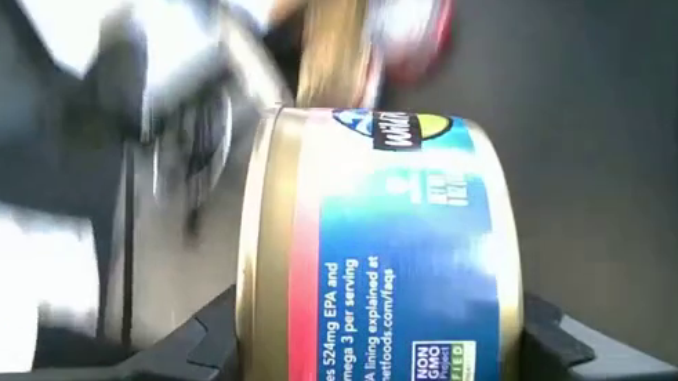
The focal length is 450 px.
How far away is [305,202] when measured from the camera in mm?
74

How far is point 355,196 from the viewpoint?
0.245ft

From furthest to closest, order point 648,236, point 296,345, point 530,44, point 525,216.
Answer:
1. point 530,44
2. point 525,216
3. point 648,236
4. point 296,345

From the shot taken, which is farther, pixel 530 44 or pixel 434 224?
pixel 530 44

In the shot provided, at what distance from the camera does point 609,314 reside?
300 millimetres

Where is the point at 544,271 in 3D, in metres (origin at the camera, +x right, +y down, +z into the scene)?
(0.153, 0.060, 0.333)

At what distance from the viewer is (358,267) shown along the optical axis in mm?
69

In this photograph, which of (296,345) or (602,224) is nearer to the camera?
(296,345)

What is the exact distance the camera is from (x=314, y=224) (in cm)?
7.2

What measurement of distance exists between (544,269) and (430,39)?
10.31 inches

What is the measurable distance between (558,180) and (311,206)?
0.330 metres

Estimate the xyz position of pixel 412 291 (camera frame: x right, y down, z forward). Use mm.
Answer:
(11, 16, 68)

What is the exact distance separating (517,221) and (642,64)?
6.07 inches

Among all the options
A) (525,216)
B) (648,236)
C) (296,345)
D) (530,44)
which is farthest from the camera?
(530,44)

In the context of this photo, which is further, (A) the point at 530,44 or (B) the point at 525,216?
(A) the point at 530,44

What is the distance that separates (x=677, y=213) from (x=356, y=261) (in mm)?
323

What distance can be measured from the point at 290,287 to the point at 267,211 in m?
0.013

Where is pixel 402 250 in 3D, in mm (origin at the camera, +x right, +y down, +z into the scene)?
(10, 9, 70)

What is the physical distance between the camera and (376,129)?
87 millimetres

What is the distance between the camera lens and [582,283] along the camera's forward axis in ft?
1.038

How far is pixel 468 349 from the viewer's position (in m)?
0.068

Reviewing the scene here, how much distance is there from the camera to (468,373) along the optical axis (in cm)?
6.8

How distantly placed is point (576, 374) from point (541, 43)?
41.1 cm
